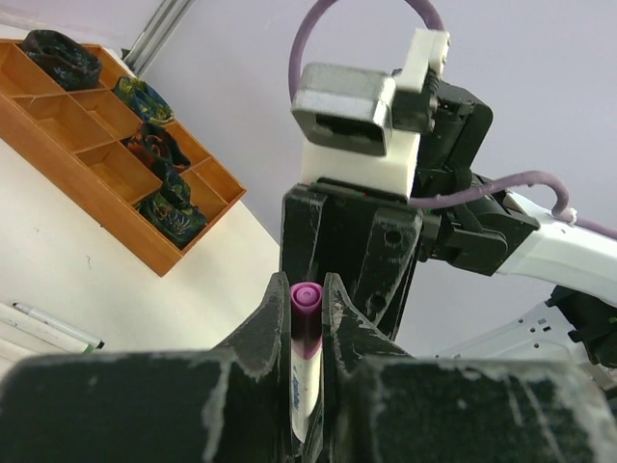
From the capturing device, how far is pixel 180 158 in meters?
0.564

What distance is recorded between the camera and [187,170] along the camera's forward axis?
586 millimetres

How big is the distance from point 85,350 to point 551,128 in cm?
75.0

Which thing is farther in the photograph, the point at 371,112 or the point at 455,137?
the point at 455,137

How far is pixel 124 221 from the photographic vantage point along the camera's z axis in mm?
453

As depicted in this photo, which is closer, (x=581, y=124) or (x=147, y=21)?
(x=581, y=124)

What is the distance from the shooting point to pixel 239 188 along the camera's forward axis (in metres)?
0.683

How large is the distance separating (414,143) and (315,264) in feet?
0.253

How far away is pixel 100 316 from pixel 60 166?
0.186 meters

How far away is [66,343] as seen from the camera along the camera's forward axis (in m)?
0.344

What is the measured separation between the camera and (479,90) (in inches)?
25.91

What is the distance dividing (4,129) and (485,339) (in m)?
0.628

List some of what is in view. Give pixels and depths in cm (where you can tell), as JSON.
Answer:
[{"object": "purple pen cap", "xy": [307, 297], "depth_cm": 12.4}, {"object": "tray", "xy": [106, 183]}]

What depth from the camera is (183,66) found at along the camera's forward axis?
78.8 centimetres

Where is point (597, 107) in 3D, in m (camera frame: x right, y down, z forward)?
(0.470, -0.205, 0.618)

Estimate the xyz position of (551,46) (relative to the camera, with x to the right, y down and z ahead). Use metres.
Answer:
(0.391, -0.303, 0.613)

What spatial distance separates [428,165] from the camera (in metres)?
0.246

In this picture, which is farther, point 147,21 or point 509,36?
point 147,21
